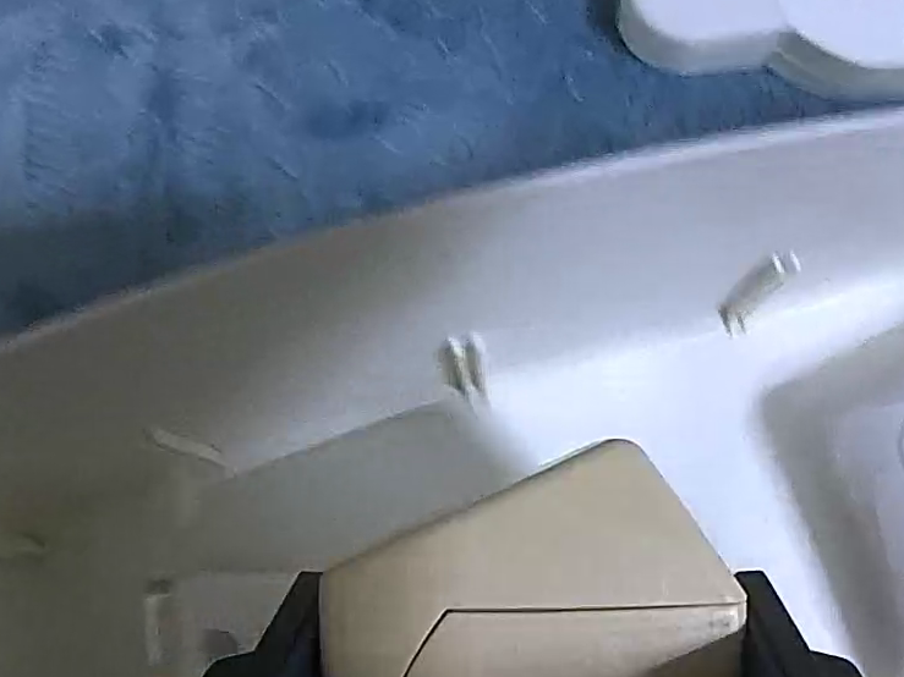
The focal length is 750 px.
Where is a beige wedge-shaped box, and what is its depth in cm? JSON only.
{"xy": [524, 582], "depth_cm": 9.8}
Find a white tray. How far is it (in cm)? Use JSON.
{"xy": [401, 240], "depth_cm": 8.0}
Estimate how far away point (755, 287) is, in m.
0.142
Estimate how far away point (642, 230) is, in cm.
9.5
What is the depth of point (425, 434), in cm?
15.7
